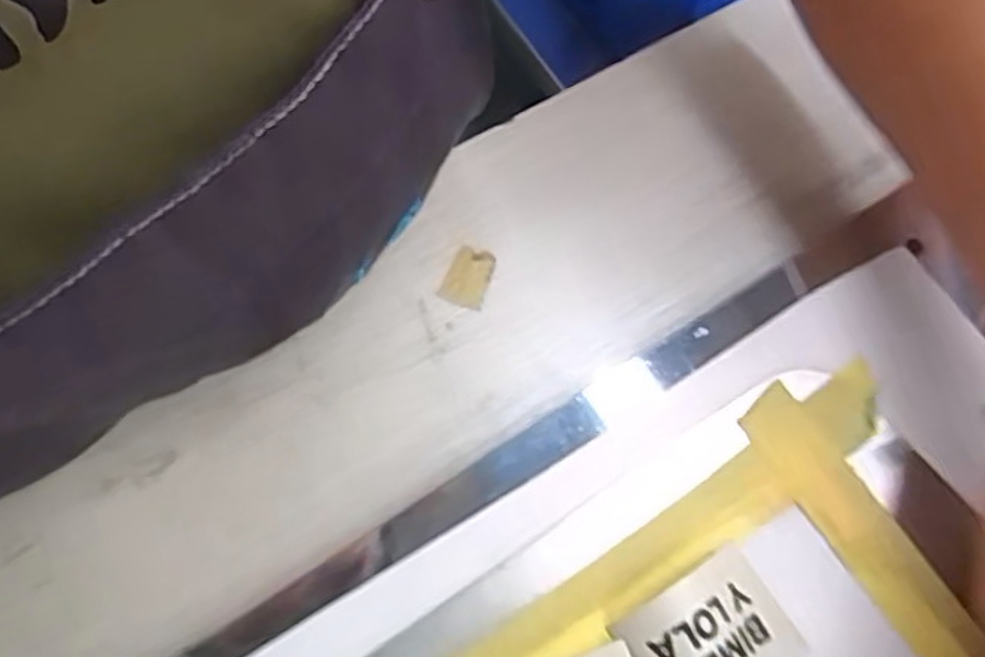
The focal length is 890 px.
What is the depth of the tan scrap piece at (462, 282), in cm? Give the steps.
Edges: (482, 249), (458, 308)
Actual span ~ 2.4 cm
Span in pixels = sqrt((482 - 458)**2 + (308 - 249)**2) = 64 px
Depth = focal length * actual span / span in pixels = 890 * 2.4 / 64 = 33.4 cm
